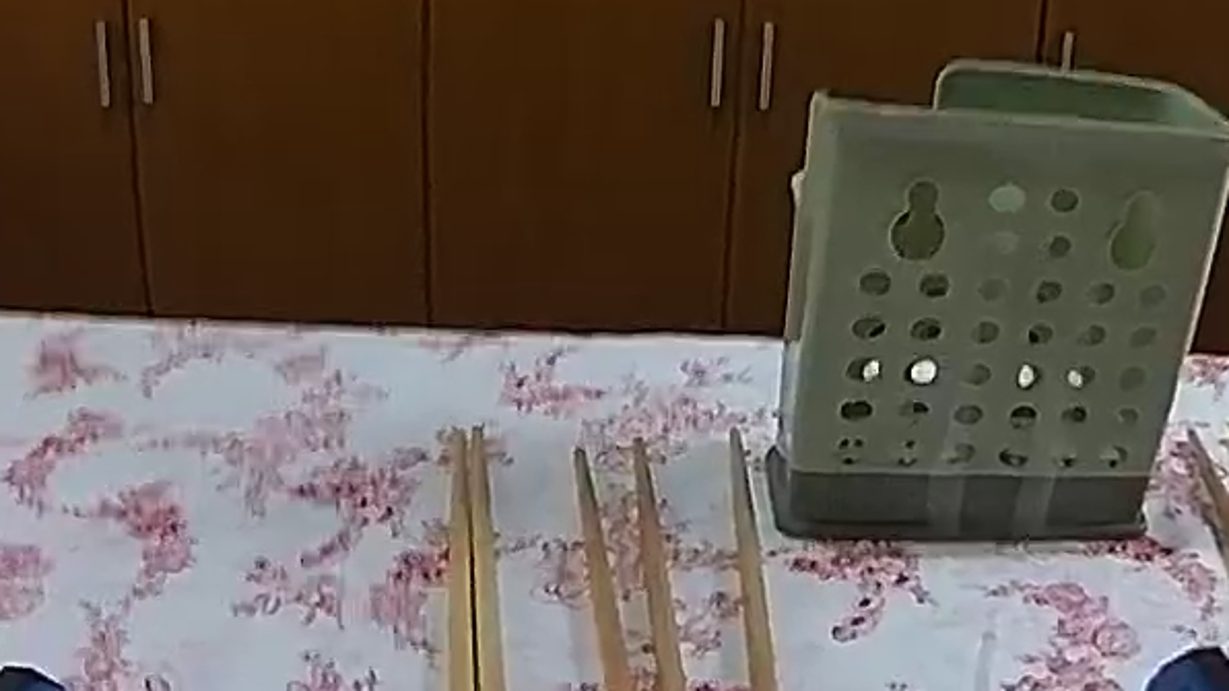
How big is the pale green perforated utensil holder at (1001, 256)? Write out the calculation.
Physical span ≈ 15.4 cm
Edges: (983, 539), (1028, 67)
Span in pixels = √((1028 − 983)² + (539 − 67)²) = 474 px
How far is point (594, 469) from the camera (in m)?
0.430
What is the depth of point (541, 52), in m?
1.481
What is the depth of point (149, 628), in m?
0.335
